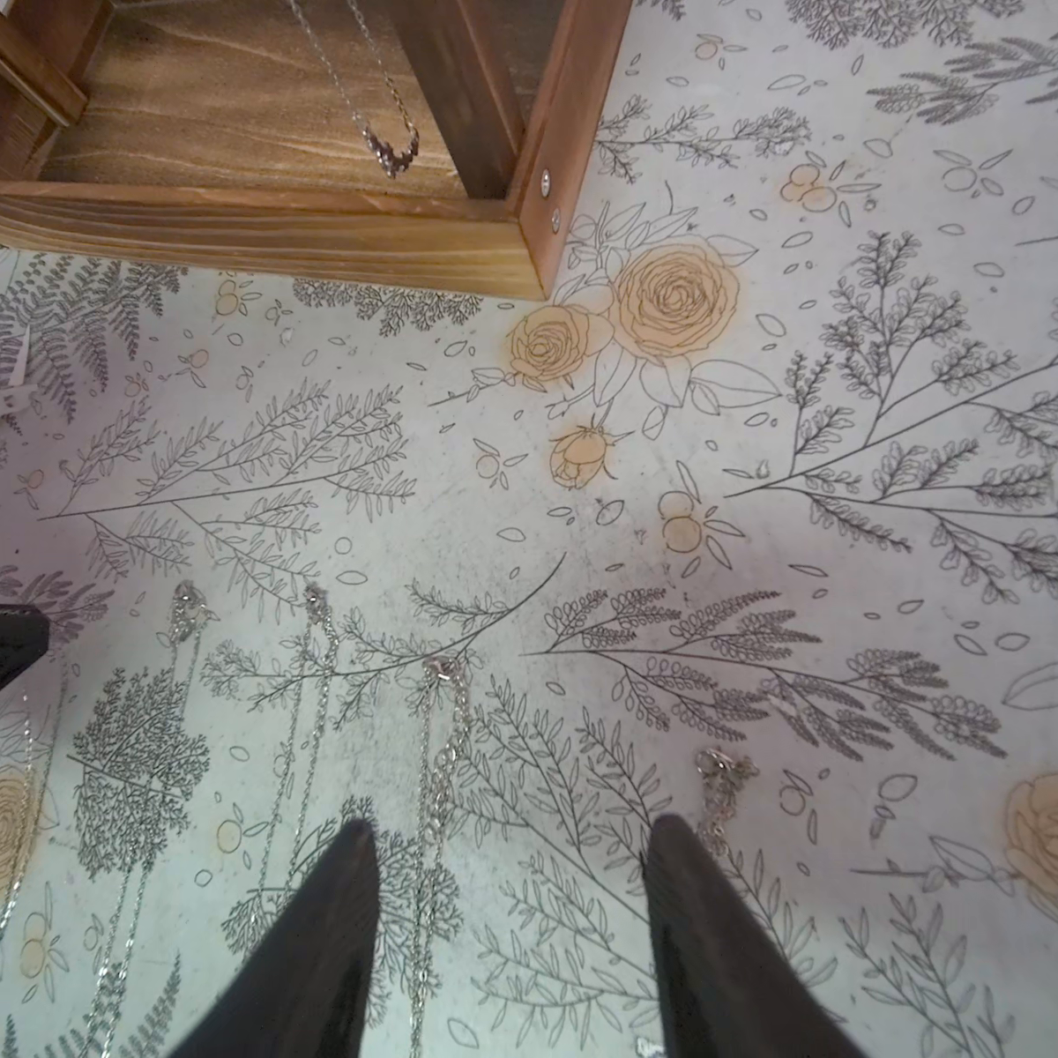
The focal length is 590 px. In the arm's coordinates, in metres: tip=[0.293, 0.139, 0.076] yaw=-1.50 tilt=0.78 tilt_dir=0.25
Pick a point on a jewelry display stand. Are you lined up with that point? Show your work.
Jewelry display stand: pixel (151, 134)
Where the gripper would land, going straight down: (553, 807)
Gap right in the picture: about -0.185 m
Gap up in the picture: about 0.259 m
Picture right, in the arm's axes = (cos(yaw), sin(yaw)) = (cos(-1.50), sin(-1.50)) = (0.071, -0.997)
Picture up, in the arm's axes = (-sin(yaw), cos(yaw)) = (0.997, 0.071)
Move = gap right * picture right + gap up * picture up = -0.185 * (0.071, -0.997) + 0.259 * (0.997, 0.071) = (0.245, 0.203) m
Goal = tip + move = (0.293, 0.139) + (0.245, 0.203) = (0.538, 0.342) m
Length of the move = sqrt(0.245^2 + 0.203^2) = 0.318 m
Lined up (within 0.02 m)? 0.318 >= 0.02, so no
